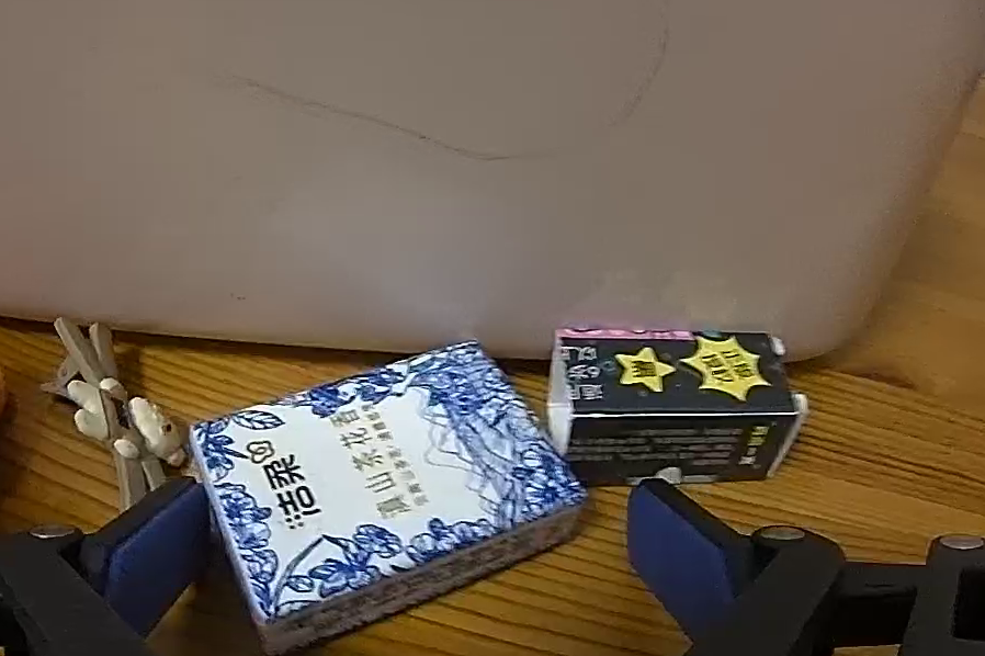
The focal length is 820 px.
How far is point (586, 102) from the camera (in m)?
0.13
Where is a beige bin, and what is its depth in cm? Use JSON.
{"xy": [297, 54], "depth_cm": 13.1}
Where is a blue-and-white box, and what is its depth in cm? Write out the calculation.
Pixel: (370, 494)
Edges: (226, 544), (538, 428)
Size in the image = sqrt((538 - 226)^2 + (544 - 428)^2) = 333 px
Physical size: about 6.1 cm
Distance = focal length * physical size / size in the image = 820 * 6.1 / 333 = 15.0 cm
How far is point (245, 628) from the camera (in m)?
0.14
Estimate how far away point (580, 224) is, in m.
0.15
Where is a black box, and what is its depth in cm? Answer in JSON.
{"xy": [638, 400], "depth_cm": 15.8}
